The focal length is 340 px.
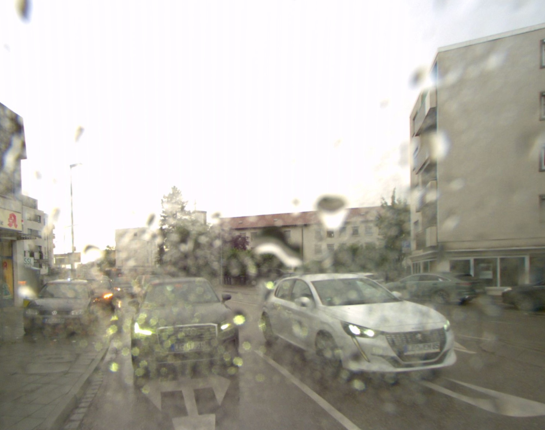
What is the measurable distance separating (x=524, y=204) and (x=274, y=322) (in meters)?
20.6

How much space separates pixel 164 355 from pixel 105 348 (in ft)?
12.4

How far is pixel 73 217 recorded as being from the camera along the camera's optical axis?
745 inches

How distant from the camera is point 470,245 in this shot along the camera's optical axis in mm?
22382

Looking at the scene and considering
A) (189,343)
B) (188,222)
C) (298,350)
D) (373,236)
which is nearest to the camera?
(189,343)

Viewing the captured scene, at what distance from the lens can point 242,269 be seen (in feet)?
134

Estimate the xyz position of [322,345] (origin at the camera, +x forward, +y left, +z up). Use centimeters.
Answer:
(508, -72, -195)

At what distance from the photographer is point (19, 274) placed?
13637mm

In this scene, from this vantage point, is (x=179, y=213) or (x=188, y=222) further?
(x=179, y=213)

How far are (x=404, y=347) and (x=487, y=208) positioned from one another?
20799 mm

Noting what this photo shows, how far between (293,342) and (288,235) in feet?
177

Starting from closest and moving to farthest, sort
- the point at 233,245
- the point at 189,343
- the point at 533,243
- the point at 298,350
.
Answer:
the point at 189,343
the point at 298,350
the point at 533,243
the point at 233,245

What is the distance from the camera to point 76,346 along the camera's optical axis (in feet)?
23.0

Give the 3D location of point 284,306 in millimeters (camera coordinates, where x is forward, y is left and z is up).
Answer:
(6535, -180, -1745)

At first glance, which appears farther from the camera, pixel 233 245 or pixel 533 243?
pixel 233 245

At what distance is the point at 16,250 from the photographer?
13.7 metres

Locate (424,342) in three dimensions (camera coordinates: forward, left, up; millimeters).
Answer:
(4532, -1850, -1619)

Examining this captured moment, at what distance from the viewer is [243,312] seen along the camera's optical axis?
43.6 ft

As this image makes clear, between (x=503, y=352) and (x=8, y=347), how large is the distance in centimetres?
981

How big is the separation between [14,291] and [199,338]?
1375cm

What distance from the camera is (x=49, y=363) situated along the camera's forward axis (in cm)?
547

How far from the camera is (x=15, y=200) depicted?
46.4ft

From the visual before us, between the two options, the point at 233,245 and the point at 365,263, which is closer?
the point at 365,263
